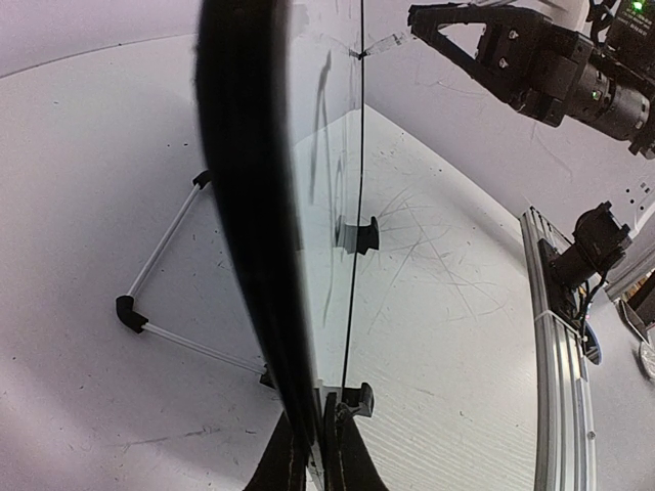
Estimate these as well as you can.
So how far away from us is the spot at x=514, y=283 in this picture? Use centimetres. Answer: Around 44.3 cm.
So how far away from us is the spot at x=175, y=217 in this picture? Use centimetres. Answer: Around 26.1 cm.
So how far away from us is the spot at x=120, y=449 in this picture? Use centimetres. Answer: Around 13.9 cm.
